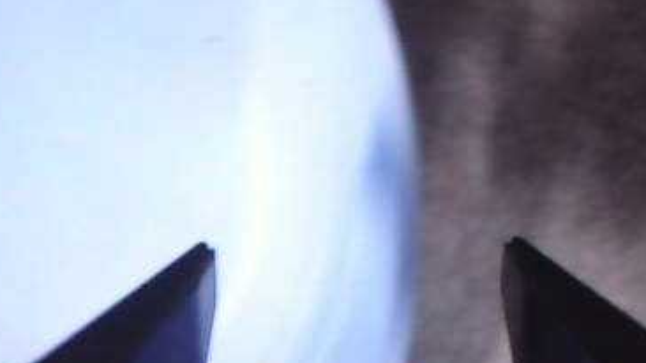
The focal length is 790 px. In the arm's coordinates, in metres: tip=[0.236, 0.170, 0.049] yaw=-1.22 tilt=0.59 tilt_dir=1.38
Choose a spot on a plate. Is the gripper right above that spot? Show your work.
Plate: at (87, 34)
Where the gripper would land: (409, 238)
Offset right in the image ≈ -0.082 m
Offset up in the image ≈ 0.033 m
Image right, in the arm's axes = (cos(yaw), sin(yaw)) = (cos(-1.22), sin(-1.22)) = (0.344, -0.939)
Image up, in the arm's axes = (-sin(yaw), cos(yaw)) = (0.939, 0.344)
Move = offset right × image right + offset up × image up = -0.082 × (0.344, -0.939) + 0.033 × (0.939, 0.344) = (0.003, 0.088) m
Goal = tip + move = (0.236, 0.170) + (0.003, 0.088) = (0.239, 0.258) m
Length of the move = √(0.003² + 0.088²) = 0.088 m
Lined up (within 0.02 m)? 0.088 ≥ 0.02, so no
